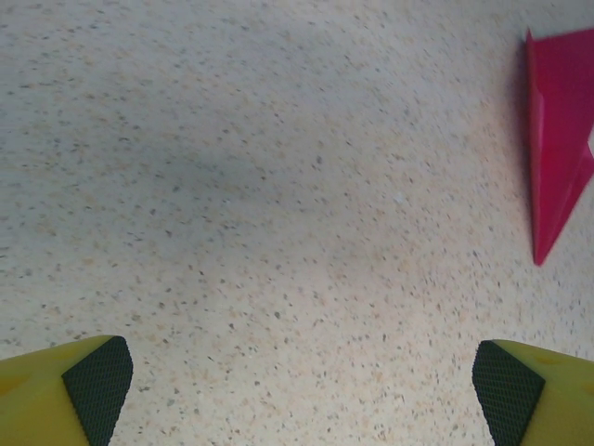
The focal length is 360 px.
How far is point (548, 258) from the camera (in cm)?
28.7
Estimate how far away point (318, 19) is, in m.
0.268
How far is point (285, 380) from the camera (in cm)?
21.3
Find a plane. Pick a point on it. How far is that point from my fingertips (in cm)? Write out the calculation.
Where the fingertips would meet: at (301, 355), depth ~ 9.3 cm
Plane: at (557, 139), depth ~ 26.8 cm
Ahead = object depth - fingertip depth = 26.8 - 9.3 = 17.5 cm
Right of the fingertips ~ 19.4 cm
Down from the fingertips ~ -9.6 cm
Distance = sqrt(ahead**2 + right**2 + down**2) = sqrt(17.5**2 + 19.4**2 + (-9.6)**2) = 27.8 cm
